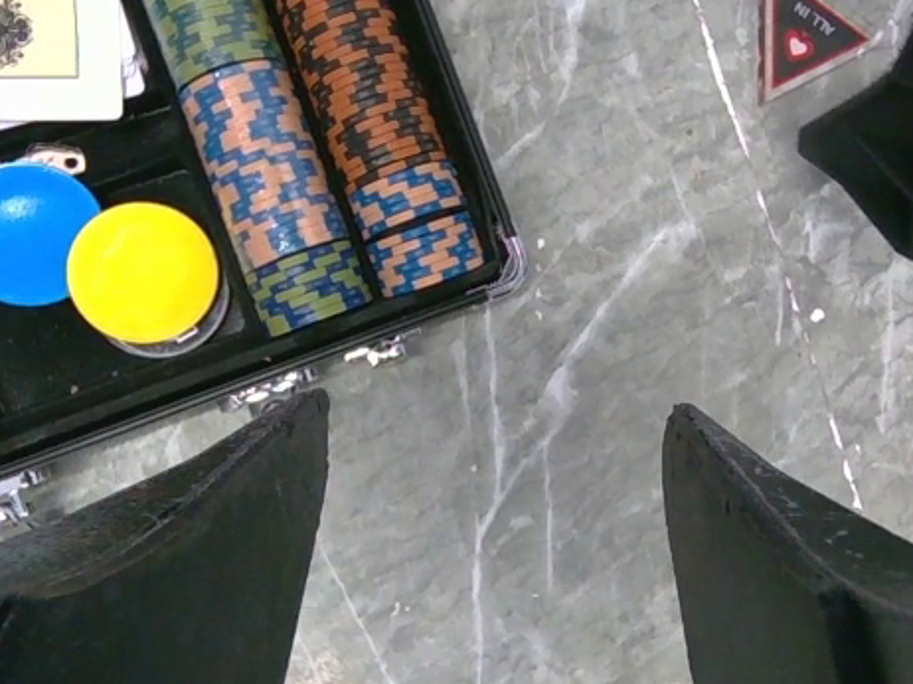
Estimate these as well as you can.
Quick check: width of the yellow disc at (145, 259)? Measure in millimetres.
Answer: 50 mm or so.
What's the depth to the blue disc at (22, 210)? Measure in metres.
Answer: That's 0.292 m.
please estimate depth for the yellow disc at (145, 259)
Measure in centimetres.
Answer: About 29.7 cm from the camera.
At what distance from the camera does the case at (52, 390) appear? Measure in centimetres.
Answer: Somewhere near 30.8 cm.
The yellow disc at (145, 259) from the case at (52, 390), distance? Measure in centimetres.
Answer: Around 6.2 cm.
